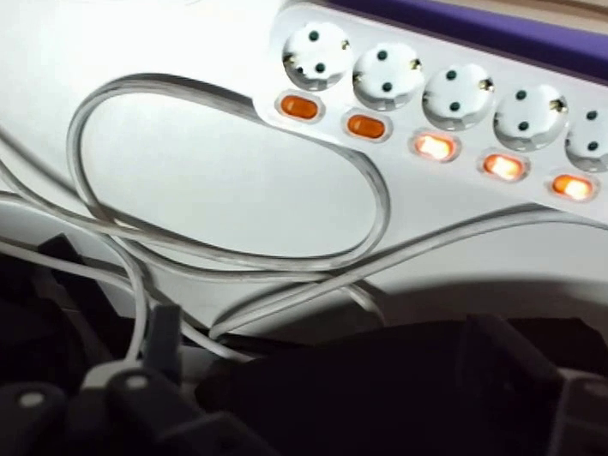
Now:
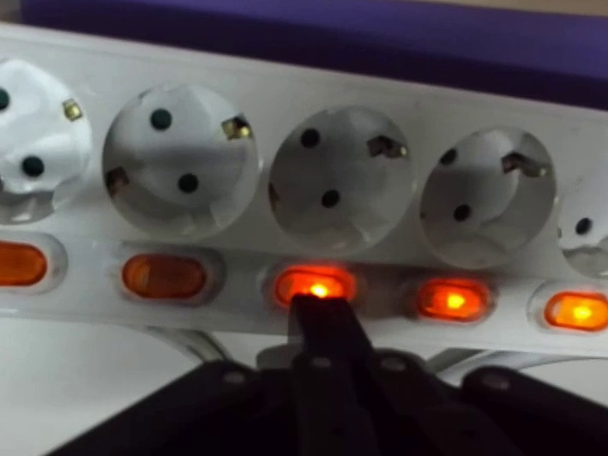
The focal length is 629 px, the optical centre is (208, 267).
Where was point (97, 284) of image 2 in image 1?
[335, 124]
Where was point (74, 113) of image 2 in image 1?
[346, 47]
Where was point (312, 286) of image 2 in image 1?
[433, 145]
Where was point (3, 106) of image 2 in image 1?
[315, 39]
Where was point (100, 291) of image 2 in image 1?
[336, 128]
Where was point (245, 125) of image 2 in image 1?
[419, 64]
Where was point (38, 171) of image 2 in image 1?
[321, 70]
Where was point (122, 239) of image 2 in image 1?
[352, 106]
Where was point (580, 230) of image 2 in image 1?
[590, 147]
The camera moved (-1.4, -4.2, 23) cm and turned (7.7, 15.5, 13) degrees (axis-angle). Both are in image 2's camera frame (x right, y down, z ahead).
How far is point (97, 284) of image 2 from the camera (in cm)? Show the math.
Match in image 1: (335, 124)
Lens distortion: small
Corrected for the turn = (335, 124) rotated by (-7.7, -15.5, -13) degrees = (139, 207)
Disparity in y = 207 - 284 = -77 px
Pixels from centre = 207 - 267 = -60 px
Depth = (focal length * move down - pixels from centre * move ahead) / disparity = (629 * (-4.2) - (-60) * 23) / (-77) = (-2641.8 - (-1380)) / (-77) = -1261.8 / (-77) = 16.4 cm
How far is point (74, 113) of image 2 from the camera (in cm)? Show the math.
Match in image 1: (346, 47)
Lens distortion: small
Corrected for the turn = (346, 47) rotated by (-7.7, -15.5, -13) degrees = (132, 135)
Disparity in x = 132 - 74 = 58 px
Pixels from centre = 132 - 208 = -76 px
Depth = (focal length * move right - pixels from centre * move ahead) / disparity = (629 * (-1.4) - (-76) * 23) / 58 = (-880.6 - (-1748)) / 58 = 867.4 / 58 = 15.0 cm
